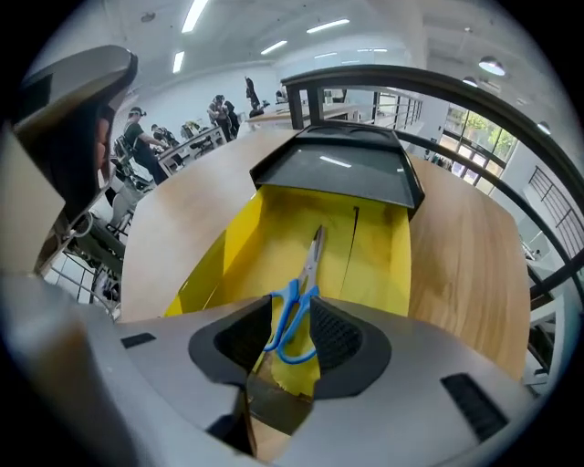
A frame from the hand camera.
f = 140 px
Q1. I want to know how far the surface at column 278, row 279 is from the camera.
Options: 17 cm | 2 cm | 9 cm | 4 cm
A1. 17 cm

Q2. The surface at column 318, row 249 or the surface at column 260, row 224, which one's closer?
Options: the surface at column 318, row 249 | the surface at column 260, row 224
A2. the surface at column 318, row 249

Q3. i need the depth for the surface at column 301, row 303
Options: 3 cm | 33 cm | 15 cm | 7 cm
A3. 15 cm

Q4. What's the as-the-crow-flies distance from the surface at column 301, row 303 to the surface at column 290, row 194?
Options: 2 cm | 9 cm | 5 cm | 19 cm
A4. 19 cm

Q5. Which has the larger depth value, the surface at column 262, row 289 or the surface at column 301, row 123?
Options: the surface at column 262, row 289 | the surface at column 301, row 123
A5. the surface at column 301, row 123

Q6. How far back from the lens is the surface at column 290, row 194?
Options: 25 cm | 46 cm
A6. 25 cm

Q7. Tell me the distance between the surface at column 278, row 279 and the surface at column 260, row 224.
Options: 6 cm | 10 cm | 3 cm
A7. 10 cm

